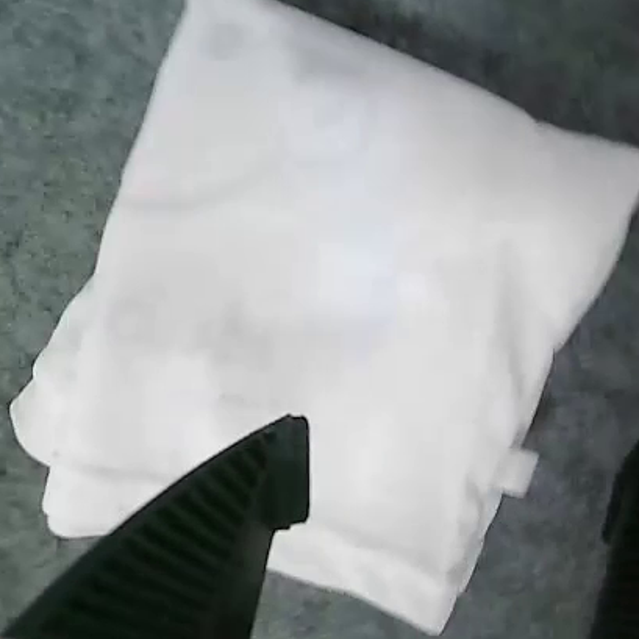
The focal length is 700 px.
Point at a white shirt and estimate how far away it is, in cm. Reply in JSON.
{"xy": [344, 291], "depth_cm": 23.2}
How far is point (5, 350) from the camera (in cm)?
24.4
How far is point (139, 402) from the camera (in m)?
0.25
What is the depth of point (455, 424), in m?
0.24
